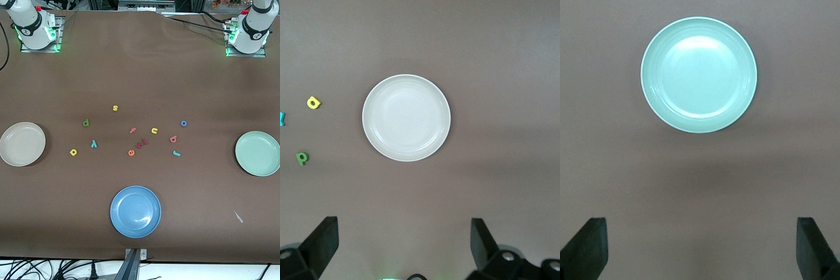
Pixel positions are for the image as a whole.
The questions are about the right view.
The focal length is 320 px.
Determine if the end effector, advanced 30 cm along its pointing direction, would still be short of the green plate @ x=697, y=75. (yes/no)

yes

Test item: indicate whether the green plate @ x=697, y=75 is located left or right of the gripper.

left

